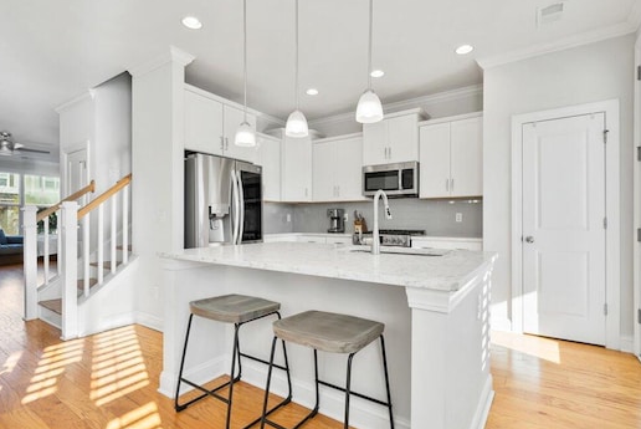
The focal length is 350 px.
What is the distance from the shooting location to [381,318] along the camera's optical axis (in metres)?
1.67

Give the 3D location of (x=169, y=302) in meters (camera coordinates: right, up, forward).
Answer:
(-0.90, -0.53, 2.09)

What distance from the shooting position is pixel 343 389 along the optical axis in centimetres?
177

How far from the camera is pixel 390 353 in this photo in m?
1.65

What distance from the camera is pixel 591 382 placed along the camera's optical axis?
2.23 metres

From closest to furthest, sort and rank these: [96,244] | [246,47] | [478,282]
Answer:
[478,282] < [246,47] < [96,244]

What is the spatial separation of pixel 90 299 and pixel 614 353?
4.53 meters

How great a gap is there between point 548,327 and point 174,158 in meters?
3.73

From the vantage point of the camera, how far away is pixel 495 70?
131 inches

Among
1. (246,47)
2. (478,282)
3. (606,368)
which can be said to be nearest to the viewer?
(478,282)

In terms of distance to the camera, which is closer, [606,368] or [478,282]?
[478,282]

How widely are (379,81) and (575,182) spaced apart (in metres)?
2.21

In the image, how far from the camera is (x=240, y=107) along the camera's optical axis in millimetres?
3998

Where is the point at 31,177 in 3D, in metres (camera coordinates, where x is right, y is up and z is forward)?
(-7.68, 0.99, 9.44)

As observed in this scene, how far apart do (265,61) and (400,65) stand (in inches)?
53.9

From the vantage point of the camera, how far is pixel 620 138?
109 inches

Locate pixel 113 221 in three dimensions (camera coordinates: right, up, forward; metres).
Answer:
(-2.03, -0.07, 3.47)

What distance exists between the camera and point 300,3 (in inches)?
101

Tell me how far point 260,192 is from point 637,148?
11.9ft

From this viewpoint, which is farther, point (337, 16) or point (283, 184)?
point (283, 184)

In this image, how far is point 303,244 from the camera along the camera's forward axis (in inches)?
100

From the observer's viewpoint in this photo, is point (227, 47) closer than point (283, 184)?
Yes

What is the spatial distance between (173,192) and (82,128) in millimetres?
2395
